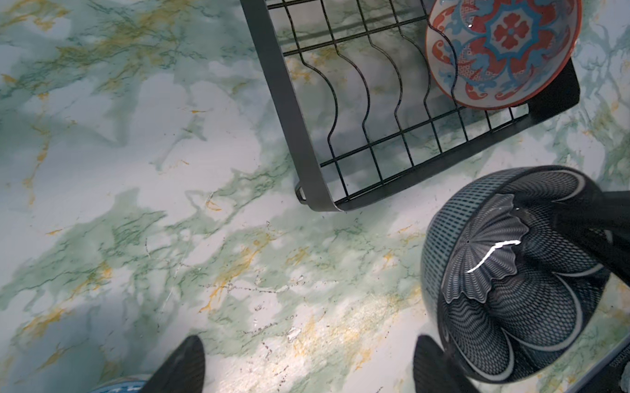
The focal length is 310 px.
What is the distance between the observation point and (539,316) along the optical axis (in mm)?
199

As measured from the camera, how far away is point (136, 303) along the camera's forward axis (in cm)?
22.8

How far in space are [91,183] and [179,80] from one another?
9.8 centimetres

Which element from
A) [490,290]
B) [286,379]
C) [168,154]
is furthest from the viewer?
[286,379]

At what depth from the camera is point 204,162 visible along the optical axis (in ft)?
0.810

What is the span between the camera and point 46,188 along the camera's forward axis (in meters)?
0.209

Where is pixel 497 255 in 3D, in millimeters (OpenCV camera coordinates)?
(120, 36, 214)

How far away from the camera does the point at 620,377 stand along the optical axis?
40.2cm

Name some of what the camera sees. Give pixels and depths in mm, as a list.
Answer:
- dish rack [275, 73]: 216 mm

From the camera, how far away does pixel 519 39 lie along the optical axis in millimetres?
288

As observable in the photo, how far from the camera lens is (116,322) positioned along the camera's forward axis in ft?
0.731

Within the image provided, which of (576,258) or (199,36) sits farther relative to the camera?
(199,36)

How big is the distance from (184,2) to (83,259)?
0.202 m

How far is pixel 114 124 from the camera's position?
0.736 feet

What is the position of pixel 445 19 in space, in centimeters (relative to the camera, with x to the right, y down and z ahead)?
(12.7, -16.2, 30.0)

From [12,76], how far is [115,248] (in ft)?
0.432

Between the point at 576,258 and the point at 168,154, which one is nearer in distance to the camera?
the point at 576,258

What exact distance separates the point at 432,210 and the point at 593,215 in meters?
0.157
